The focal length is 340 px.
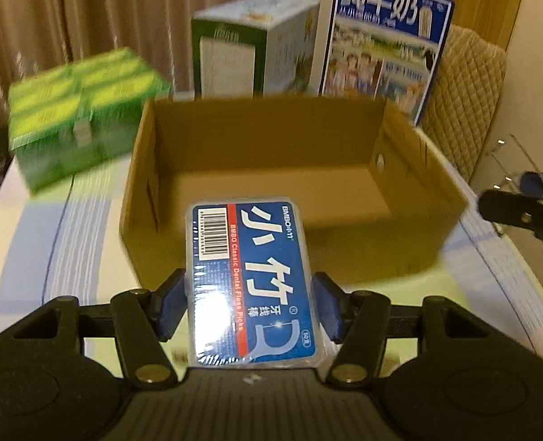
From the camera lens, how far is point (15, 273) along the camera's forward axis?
32.9 cm

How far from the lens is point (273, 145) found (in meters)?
0.46

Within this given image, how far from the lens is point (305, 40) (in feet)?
1.86

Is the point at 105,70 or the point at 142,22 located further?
the point at 142,22

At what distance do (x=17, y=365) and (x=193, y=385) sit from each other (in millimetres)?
39

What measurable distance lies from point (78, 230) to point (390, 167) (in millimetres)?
435

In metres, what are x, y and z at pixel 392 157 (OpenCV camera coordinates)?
(0.170, -0.086, 0.442)

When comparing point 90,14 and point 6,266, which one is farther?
point 90,14

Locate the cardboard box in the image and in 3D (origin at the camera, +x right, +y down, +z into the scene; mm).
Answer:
(418, 243), at (155, 26, 329)

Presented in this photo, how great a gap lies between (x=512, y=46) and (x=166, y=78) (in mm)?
1365

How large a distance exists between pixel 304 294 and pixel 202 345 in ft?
0.15

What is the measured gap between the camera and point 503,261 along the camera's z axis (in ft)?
1.36

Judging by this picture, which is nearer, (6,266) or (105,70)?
(6,266)

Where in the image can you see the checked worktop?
[36, 252]

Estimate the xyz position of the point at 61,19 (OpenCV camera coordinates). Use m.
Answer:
(-0.850, -0.810, 0.987)

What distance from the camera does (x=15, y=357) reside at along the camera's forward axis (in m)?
0.05

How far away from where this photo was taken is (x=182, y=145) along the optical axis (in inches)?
16.96

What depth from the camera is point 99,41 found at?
112.4cm

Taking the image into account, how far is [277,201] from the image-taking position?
0.15 m
